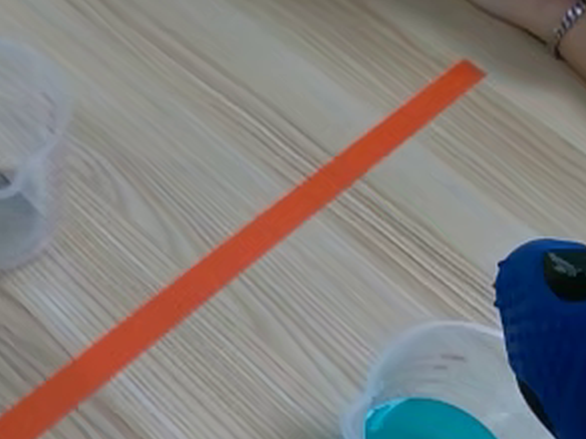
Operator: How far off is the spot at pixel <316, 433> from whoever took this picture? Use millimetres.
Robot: 377
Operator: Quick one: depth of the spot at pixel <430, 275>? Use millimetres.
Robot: 442
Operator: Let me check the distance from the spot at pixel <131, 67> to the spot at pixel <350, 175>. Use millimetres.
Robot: 155
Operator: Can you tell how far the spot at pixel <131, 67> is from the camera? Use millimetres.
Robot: 498
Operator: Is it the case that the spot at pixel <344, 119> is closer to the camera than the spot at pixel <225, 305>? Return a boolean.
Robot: false
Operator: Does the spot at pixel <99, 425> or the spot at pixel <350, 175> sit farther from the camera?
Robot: spot at pixel <350, 175>
